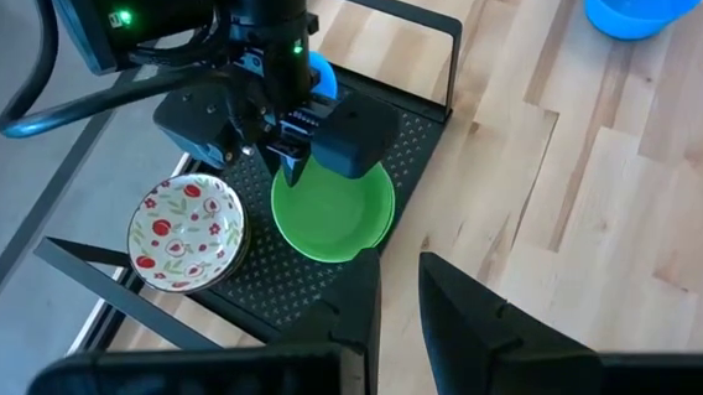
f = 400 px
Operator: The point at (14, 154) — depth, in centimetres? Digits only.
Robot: 164.0
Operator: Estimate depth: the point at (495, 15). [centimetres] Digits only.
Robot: 49.3
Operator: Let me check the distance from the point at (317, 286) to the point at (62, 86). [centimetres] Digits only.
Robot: 182.5
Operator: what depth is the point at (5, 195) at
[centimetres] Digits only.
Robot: 158.6
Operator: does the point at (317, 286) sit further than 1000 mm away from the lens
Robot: no
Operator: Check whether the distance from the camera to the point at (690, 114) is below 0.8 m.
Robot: yes
